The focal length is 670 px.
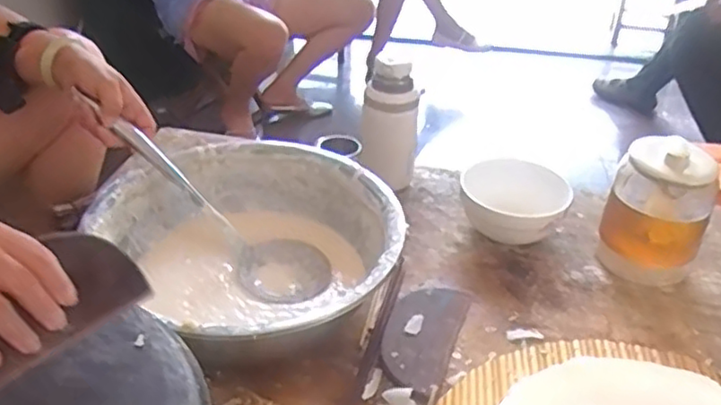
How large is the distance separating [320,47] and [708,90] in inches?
51.37

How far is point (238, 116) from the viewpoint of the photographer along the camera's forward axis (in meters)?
2.232

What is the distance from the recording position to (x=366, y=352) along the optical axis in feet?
2.469

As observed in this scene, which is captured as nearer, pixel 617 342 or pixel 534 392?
pixel 534 392

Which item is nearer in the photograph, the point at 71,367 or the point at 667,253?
the point at 71,367

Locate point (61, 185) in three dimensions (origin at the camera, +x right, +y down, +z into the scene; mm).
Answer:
(-463, -26, 1038)

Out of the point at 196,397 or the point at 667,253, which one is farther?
the point at 667,253

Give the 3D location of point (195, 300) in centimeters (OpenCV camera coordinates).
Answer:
(-19.6, 11.7, 79.5)

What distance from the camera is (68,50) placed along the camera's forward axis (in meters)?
0.827

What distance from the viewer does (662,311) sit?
832mm

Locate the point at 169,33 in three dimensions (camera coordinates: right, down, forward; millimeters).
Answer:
(-643, -567, 2249)

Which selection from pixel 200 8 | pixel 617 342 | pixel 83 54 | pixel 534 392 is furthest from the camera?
pixel 200 8

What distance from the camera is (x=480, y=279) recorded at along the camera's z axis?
87.9 centimetres

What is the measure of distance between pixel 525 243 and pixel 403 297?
0.684 ft

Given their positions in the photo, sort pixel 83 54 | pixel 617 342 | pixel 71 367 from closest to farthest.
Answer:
pixel 71 367 < pixel 617 342 < pixel 83 54

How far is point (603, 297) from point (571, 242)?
0.372ft

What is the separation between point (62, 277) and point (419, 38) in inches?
91.16

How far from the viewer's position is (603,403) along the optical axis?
1.994ft

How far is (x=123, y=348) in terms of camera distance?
0.545 meters

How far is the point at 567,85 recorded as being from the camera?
2757mm

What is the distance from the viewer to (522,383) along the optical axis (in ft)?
2.129

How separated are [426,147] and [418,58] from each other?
422 mm

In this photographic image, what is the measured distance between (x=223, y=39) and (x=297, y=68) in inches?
17.21
